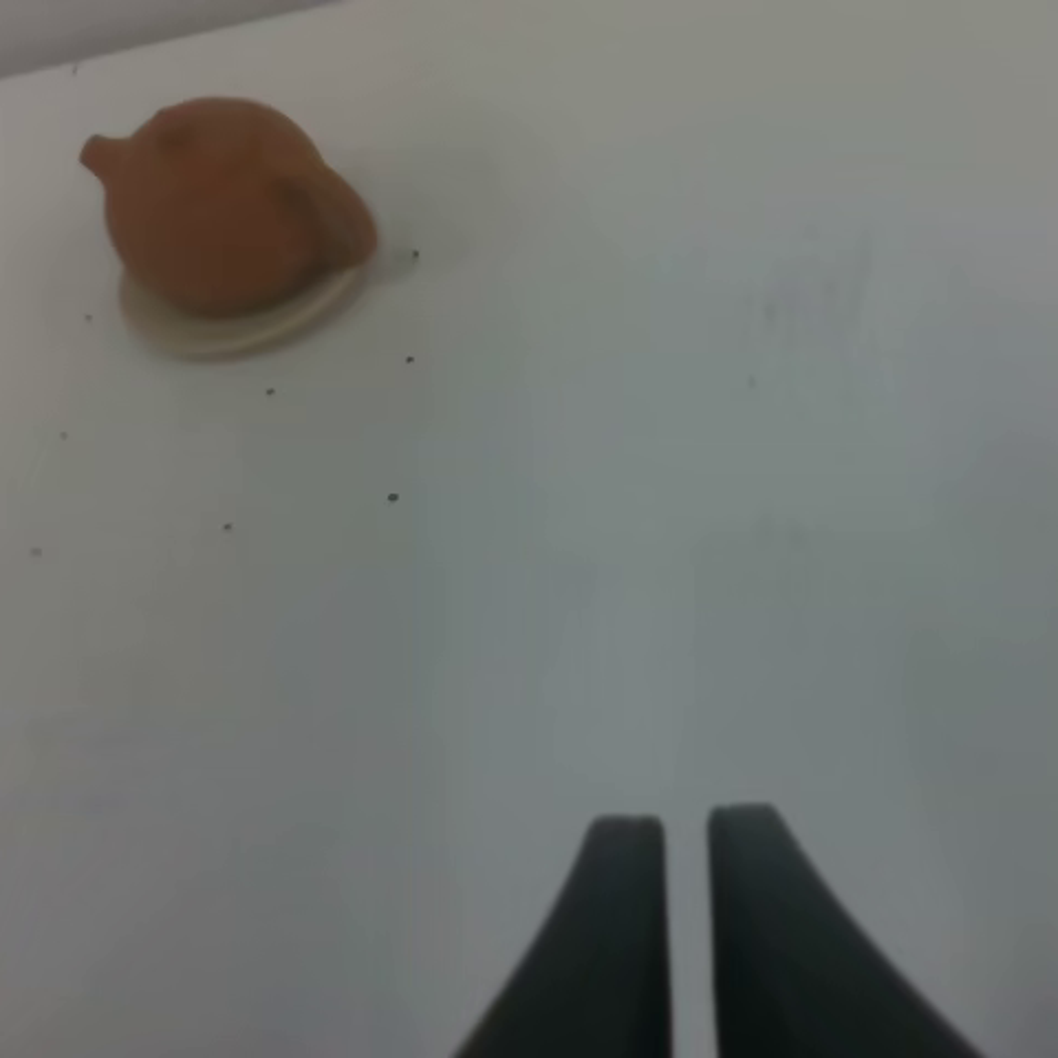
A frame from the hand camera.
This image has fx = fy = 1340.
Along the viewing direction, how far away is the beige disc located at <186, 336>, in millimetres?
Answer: 550 mm
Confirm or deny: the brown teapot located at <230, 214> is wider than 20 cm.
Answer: Nope
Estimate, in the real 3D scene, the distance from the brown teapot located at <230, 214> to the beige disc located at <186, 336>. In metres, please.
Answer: 0.065 m
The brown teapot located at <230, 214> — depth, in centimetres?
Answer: 50.9 cm
